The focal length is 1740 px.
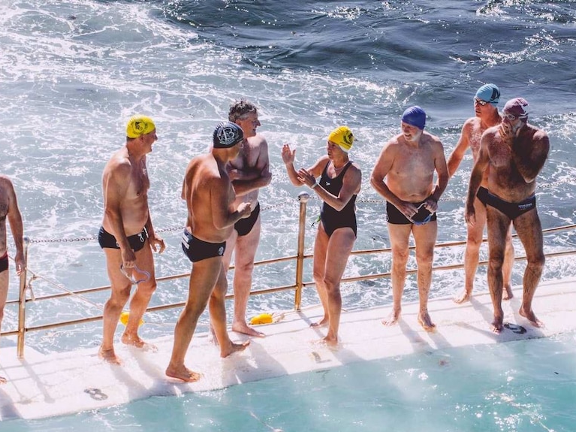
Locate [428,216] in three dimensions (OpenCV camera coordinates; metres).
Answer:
(1.19, 0.01, 14.78)

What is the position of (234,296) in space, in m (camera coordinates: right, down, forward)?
(-0.46, 0.69, 14.92)

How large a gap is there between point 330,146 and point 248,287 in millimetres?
1797

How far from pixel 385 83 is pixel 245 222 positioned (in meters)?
30.3

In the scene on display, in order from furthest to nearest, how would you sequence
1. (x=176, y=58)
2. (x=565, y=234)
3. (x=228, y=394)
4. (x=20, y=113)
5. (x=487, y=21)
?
(x=487, y=21) → (x=176, y=58) → (x=20, y=113) → (x=565, y=234) → (x=228, y=394)

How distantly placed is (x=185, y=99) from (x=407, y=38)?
13719mm

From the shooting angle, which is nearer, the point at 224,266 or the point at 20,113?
the point at 224,266

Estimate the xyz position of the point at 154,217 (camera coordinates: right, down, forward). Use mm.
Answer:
(-2237, 25, 29065)

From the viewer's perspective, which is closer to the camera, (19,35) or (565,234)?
(565,234)

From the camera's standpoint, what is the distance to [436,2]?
6085 centimetres

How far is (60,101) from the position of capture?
38563 millimetres

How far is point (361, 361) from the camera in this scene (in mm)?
14231

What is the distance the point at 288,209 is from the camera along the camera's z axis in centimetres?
3095

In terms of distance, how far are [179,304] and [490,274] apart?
2.76 m

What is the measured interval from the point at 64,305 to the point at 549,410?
38.1 feet

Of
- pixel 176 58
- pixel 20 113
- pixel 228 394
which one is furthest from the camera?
pixel 176 58

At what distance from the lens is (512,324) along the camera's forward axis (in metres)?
15.5

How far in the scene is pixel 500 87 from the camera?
147ft

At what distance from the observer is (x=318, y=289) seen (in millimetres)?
15041

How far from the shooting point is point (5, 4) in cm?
5061

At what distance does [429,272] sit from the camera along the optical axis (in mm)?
15211

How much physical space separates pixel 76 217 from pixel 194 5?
87.4 feet
